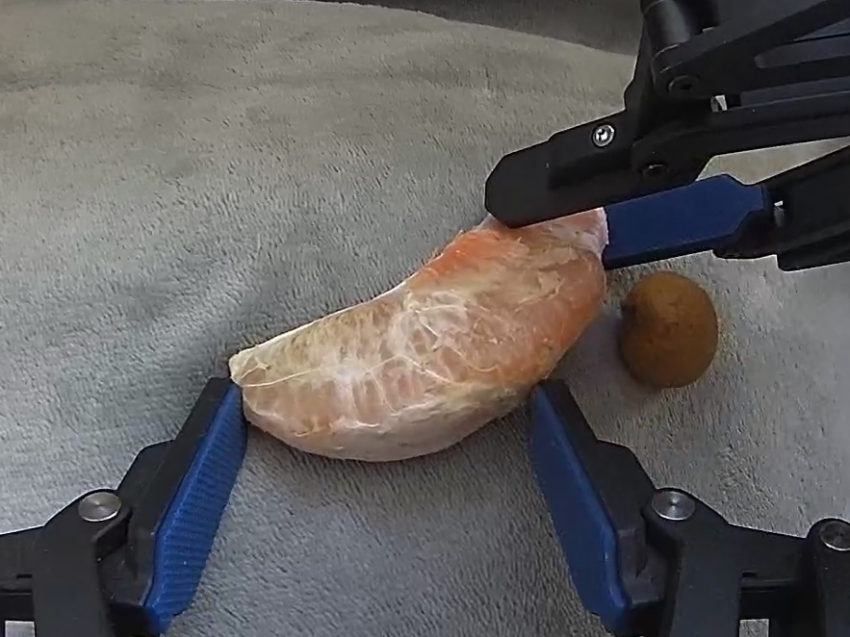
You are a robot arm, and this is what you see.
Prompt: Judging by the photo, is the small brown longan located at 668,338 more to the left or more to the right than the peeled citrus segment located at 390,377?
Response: Right

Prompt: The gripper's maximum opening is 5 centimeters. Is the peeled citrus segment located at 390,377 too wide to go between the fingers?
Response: No

